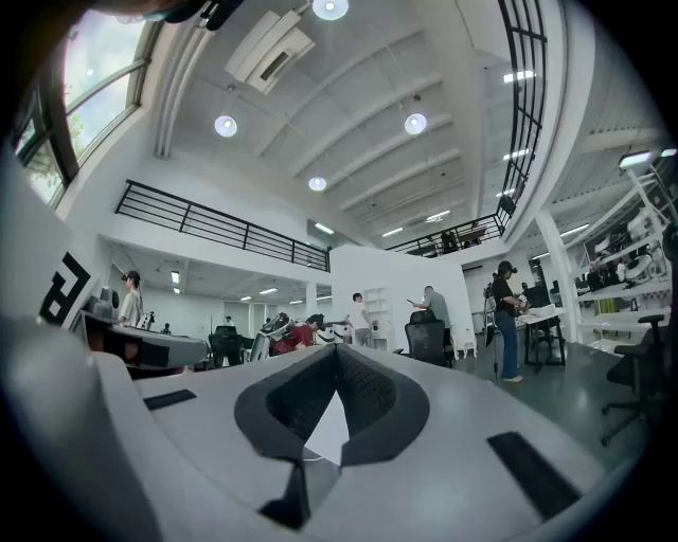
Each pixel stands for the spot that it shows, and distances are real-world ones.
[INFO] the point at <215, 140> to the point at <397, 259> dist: 5.96m
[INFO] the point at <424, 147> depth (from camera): 3.97m
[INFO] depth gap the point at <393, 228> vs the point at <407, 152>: 3.25m
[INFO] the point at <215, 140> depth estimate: 2.97m
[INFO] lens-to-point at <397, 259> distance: 3.97m
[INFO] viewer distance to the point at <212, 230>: 2.91m
